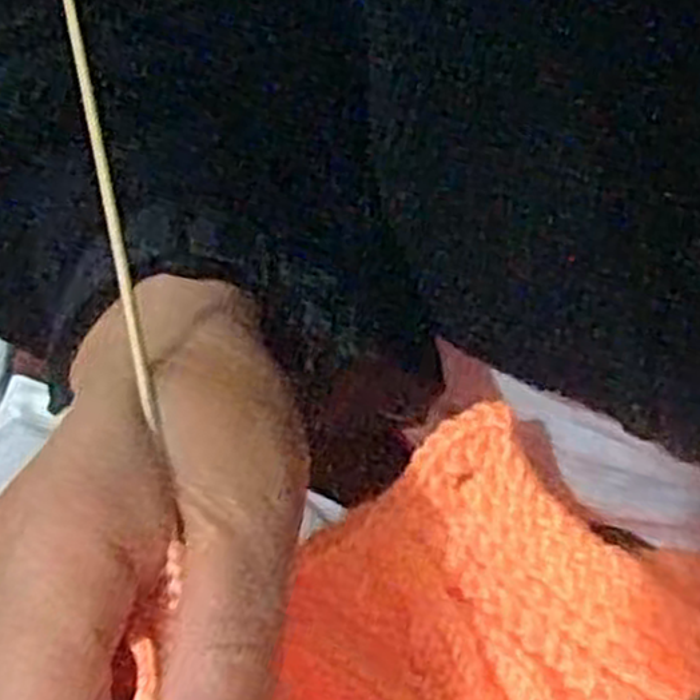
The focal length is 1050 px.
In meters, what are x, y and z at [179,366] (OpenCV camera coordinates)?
(-0.035, 0.003, 0.224)

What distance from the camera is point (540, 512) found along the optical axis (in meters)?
0.288

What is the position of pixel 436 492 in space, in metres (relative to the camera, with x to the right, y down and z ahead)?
(0.023, 0.036, 0.285)

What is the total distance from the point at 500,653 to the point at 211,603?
0.107m

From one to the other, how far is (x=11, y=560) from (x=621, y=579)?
16.0cm

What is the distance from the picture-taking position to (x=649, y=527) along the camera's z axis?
319 mm

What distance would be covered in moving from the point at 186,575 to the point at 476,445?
0.104 metres

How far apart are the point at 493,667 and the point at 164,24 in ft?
0.626

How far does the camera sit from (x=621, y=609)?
0.284 m

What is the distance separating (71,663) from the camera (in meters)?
0.186

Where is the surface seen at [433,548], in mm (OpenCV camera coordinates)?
(22, 49, 281)

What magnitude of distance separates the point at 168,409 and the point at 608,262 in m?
0.165

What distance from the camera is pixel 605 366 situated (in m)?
0.319

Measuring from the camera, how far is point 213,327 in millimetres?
239

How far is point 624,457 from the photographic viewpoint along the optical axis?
0.307 m

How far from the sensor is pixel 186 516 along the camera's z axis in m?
0.209

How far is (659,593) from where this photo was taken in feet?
0.929
